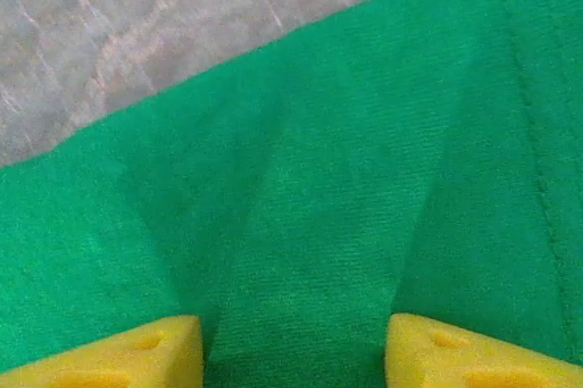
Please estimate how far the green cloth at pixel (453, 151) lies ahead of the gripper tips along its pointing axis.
1.4 cm
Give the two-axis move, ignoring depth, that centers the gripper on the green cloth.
2.8 cm to the right; 3.1 cm up
